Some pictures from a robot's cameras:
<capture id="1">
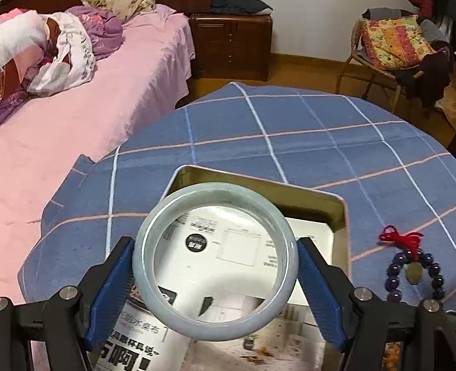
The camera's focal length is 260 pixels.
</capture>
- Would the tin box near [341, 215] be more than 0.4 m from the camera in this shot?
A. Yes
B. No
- B
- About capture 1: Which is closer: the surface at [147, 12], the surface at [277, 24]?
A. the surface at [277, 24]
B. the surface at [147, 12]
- B
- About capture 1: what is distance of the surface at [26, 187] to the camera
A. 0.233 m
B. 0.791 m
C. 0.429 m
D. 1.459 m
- C
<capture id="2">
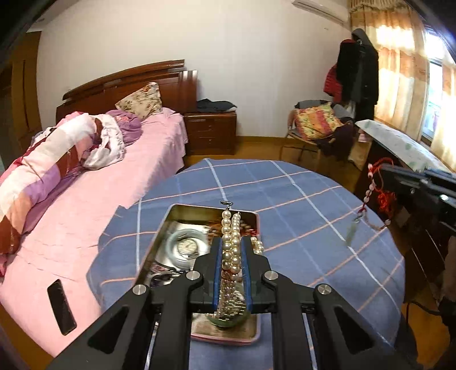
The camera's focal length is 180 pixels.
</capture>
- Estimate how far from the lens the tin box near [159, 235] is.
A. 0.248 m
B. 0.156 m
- A
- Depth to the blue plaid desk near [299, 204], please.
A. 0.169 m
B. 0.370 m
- B
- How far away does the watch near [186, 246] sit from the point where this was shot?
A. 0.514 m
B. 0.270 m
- B
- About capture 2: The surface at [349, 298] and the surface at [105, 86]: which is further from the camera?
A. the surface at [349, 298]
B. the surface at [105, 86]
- B
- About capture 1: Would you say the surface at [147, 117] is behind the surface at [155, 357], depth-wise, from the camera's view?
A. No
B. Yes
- B
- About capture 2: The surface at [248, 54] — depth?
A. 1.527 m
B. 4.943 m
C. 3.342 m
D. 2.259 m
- A
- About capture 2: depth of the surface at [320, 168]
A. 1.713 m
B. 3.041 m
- A
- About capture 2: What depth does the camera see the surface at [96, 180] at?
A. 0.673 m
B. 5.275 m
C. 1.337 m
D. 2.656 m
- A
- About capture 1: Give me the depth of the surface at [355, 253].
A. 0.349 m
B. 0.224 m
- B
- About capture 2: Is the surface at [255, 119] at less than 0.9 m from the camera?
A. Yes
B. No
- B
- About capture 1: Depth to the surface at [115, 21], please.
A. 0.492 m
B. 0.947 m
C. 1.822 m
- B
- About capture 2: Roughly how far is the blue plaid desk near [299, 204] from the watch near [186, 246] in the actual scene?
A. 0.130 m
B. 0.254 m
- B
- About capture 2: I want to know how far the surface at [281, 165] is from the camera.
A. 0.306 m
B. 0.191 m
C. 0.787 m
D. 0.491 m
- D
